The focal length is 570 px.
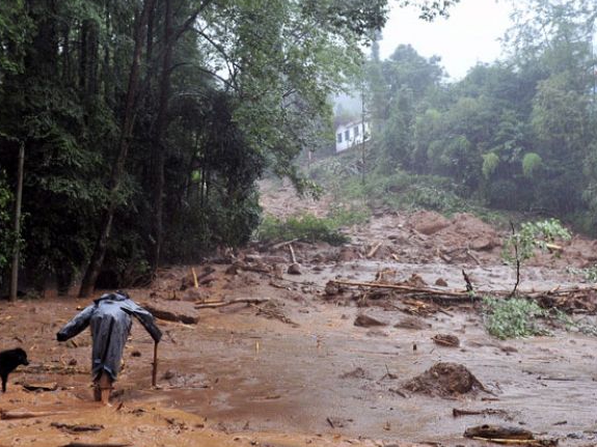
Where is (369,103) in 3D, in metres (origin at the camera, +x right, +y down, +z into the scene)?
(6.28, -10.74, 50.82)

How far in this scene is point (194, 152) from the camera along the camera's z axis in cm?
1841

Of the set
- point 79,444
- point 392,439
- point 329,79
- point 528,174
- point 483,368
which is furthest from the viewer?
point 528,174

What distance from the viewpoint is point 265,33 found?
14.7m

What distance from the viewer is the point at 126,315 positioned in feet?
20.4

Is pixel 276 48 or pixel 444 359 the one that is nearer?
pixel 444 359

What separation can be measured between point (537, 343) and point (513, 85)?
31.2 m

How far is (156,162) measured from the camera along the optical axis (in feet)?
54.0

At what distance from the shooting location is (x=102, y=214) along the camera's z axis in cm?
1379

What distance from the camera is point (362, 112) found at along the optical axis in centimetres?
4547

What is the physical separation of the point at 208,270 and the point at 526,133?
26.8 m

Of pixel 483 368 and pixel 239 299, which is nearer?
pixel 483 368

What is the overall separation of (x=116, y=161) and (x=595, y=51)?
32.6m

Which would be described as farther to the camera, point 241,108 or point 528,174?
point 528,174

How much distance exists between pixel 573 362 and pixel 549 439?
5458mm

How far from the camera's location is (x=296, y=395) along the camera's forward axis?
6.94m

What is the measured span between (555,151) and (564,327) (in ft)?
83.1

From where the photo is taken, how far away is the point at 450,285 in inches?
748

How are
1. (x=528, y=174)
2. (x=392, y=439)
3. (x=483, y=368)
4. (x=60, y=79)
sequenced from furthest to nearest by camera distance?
(x=528, y=174) → (x=60, y=79) → (x=483, y=368) → (x=392, y=439)

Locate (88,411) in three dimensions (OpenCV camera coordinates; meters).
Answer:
(-2.03, 1.82, 5.44)

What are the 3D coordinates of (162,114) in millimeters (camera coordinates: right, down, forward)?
(-3836, -3073, 15899)

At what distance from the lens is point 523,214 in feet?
118

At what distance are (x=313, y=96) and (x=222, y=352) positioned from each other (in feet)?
28.7
